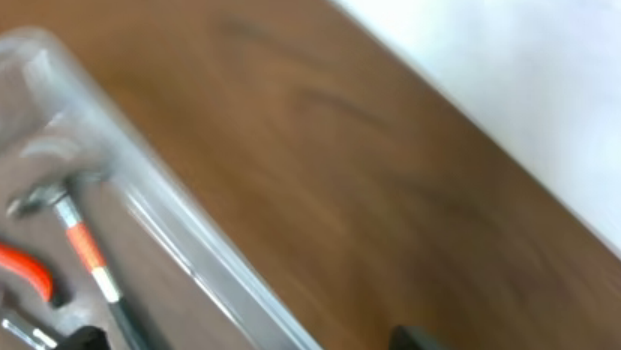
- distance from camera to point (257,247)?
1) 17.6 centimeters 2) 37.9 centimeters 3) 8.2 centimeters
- 2) 37.9 centimeters
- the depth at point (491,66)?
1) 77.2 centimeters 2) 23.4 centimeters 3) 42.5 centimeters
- 3) 42.5 centimeters
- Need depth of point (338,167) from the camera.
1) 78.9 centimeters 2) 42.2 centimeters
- 2) 42.2 centimeters
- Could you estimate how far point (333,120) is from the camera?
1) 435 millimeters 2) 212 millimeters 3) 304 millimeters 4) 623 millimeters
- 1) 435 millimeters
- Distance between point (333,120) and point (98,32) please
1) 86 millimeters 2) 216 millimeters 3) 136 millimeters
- 2) 216 millimeters
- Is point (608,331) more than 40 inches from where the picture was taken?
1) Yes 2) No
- 2) No
